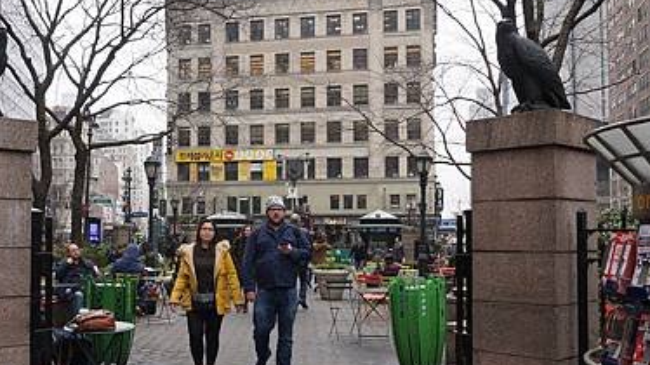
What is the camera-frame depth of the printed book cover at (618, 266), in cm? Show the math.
Edge pixels: (623, 231), (615, 293)
Real span parallel to the image plane ≈ 29.4 cm
Span in pixels = sqrt((623 - 615)^2 + (293 - 231)^2) = 63 px
Focal length ≈ 710 px
Depth = focal length * real span / span in pixels = 710 * 29.4 / 63 = 331.3 cm
